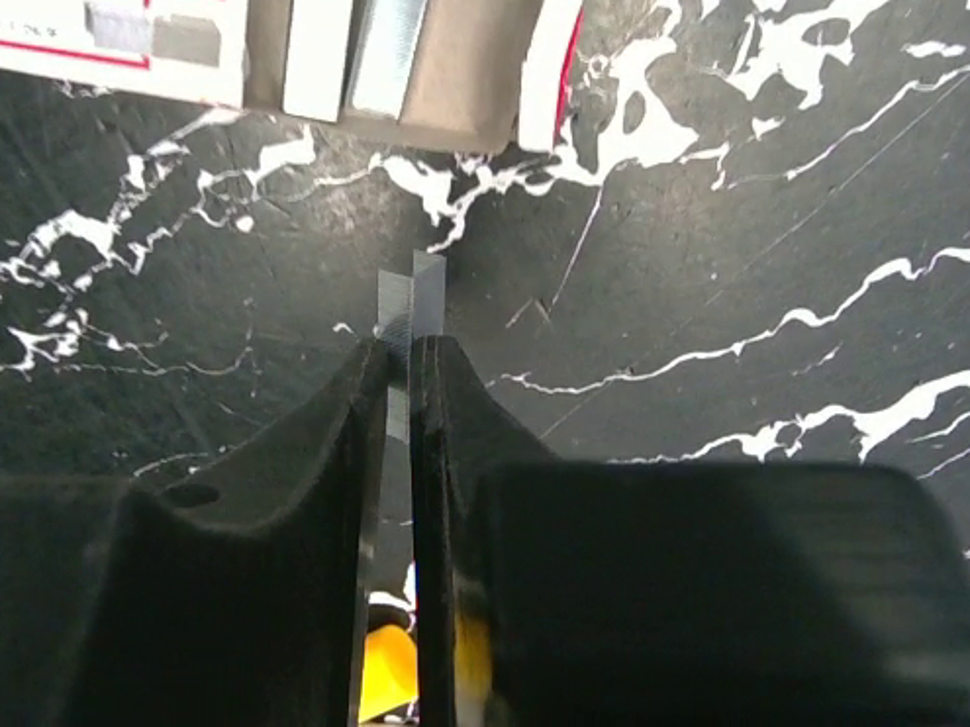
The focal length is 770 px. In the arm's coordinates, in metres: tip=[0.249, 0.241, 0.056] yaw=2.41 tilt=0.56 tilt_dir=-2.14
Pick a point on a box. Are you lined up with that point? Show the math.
Box: pixel (175, 2)
Where the gripper would land: (402, 350)
Gap right in the image ≈ -0.048 m
Gap up in the image ≈ 0.063 m
Image right, in the arm's axes = (cos(yaw), sin(yaw)) = (cos(2.41), sin(2.41)) = (-0.744, 0.668)
Image up, in the arm's axes = (-sin(yaw), cos(yaw)) = (-0.668, -0.744)
Move = gap right × image right + gap up × image up = -0.048 × (-0.744, 0.668) + 0.063 × (-0.668, -0.744) = (-0.006, -0.079) m
New position = tip + move = (0.249, 0.241) + (-0.006, -0.079) = (0.243, 0.162) m
Distance to move = √((-0.006)² + (-0.079)²) = 0.079 m
Lined up (within 0.02 m)? 0.079 ≥ 0.02, so no
